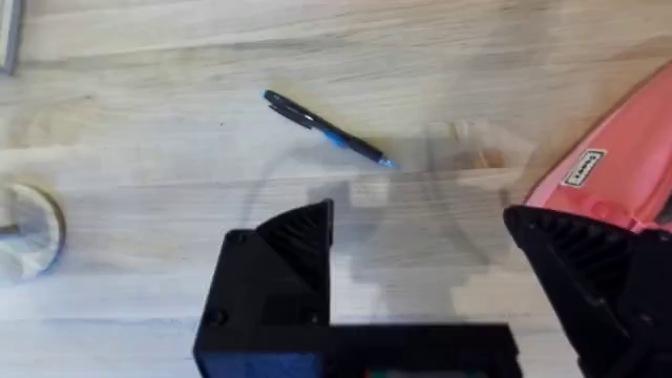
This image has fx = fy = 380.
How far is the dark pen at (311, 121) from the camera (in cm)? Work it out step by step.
True size ≈ 14.5 cm
Endpoints: (264, 95), (394, 167)
Size in the image = √((394 − 264)² + (167 − 95)²) = 149 px
Depth = focal length × true size ÷ size in the image = 380 × 14.5 ÷ 149 = 37.0 cm
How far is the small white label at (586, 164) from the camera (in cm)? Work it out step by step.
True size ≈ 3.5 cm
Endpoints: (570, 185), (597, 150)
Size in the image = √((597 − 570)² + (185 − 150)²) = 44 px
Depth = focal length × true size ÷ size in the image = 380 × 3.5 ÷ 44 = 30.2 cm
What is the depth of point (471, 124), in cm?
35.9
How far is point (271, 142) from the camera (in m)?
0.377
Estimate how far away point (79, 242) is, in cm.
39.8
